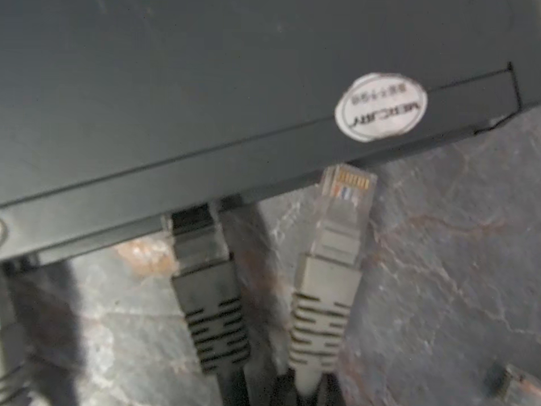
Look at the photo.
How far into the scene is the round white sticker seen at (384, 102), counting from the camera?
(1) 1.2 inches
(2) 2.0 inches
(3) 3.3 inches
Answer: (3) 3.3 inches
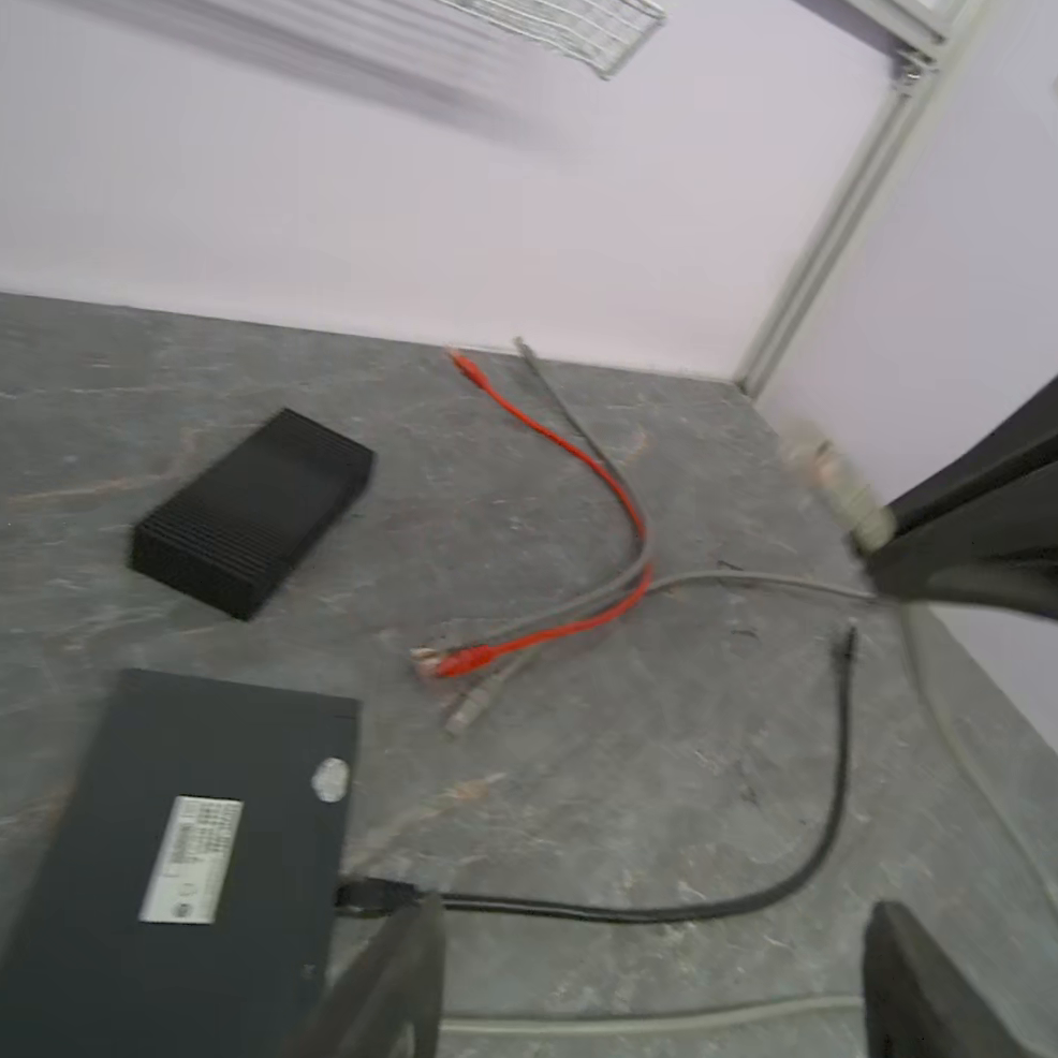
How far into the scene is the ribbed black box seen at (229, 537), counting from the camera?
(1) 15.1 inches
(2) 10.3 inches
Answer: (1) 15.1 inches
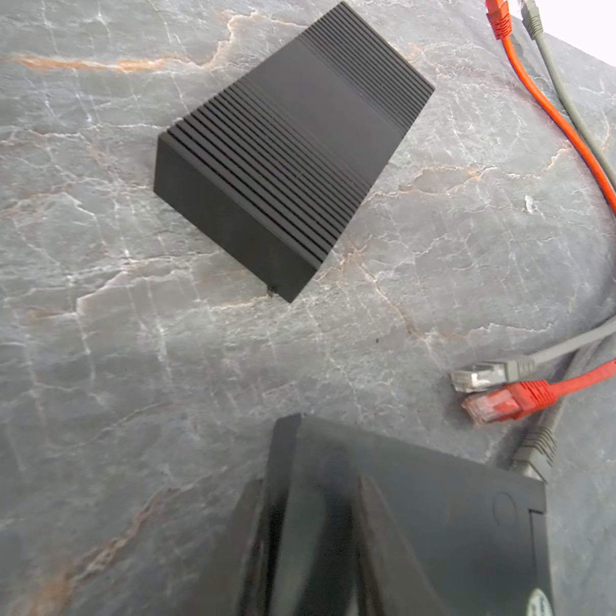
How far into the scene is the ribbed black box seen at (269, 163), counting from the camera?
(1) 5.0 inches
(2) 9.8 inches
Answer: (1) 5.0 inches
